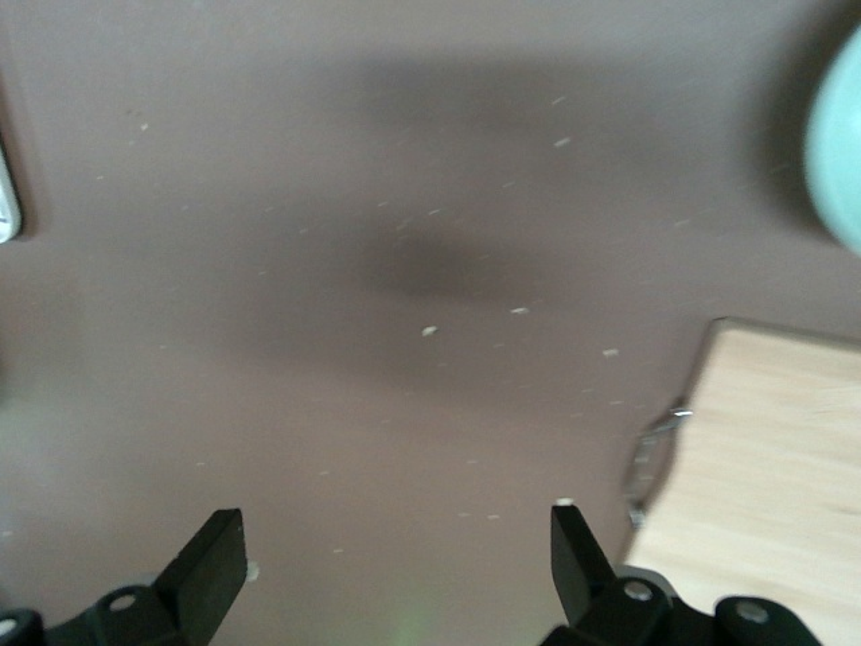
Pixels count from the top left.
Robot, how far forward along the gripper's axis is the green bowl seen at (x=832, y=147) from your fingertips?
Approximately 0.082 meters.
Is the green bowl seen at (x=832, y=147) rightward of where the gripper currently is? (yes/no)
Yes.
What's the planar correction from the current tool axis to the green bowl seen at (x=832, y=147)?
Right: 0.191 meters, then up: 0.131 meters.
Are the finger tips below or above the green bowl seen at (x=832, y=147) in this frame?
Below.
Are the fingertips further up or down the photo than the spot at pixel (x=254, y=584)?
Up.
